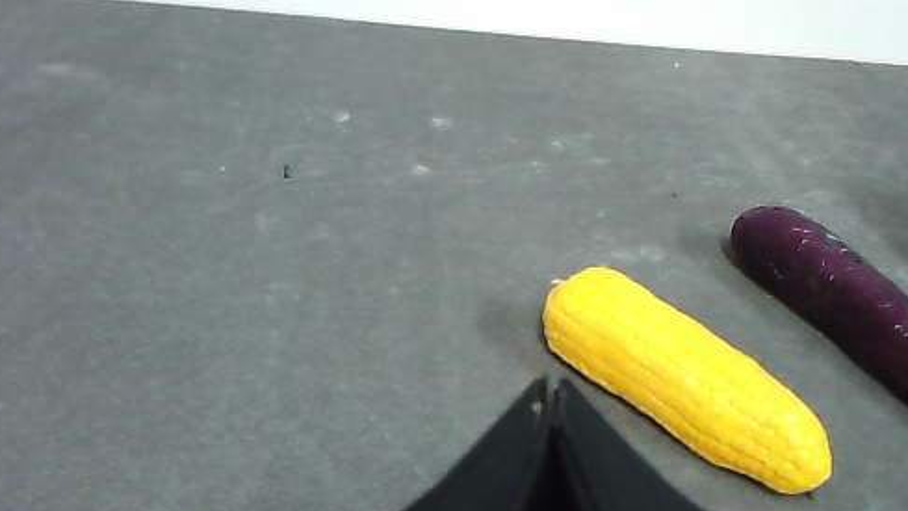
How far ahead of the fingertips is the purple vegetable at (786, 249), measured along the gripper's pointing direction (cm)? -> That'd be 28.9 cm.
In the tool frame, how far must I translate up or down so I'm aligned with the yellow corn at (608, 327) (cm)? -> For the arm to point straight at the yellow corn at (608, 327), its up/down shift in the gripper frame is 8.6 cm down.
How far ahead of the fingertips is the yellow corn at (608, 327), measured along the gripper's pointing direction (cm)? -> That'd be 20.0 cm.
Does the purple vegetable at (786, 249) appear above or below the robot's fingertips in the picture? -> In the picture, the purple vegetable at (786, 249) is above the robot's fingertips.
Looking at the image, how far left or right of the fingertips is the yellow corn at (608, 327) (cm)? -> Estimate: 2.4 cm to the right.
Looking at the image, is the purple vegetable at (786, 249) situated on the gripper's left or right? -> Right, as far as I can tell.
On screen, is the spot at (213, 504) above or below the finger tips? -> In the image, the spot at (213, 504) is below the finger tips.
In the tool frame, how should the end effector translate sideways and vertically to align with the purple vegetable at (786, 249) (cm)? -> You'd move 12.1 cm to the right and 8.6 cm down.
